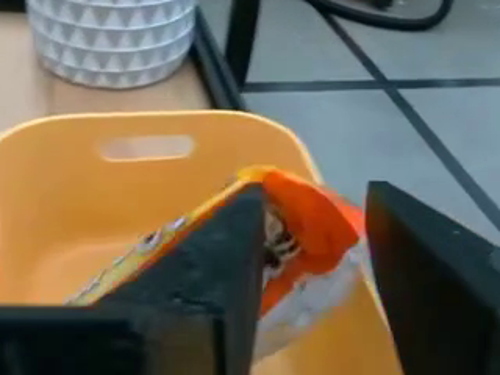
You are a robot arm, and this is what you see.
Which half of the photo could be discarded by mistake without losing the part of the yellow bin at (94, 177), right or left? right
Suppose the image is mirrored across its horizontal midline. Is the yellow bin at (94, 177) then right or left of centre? left
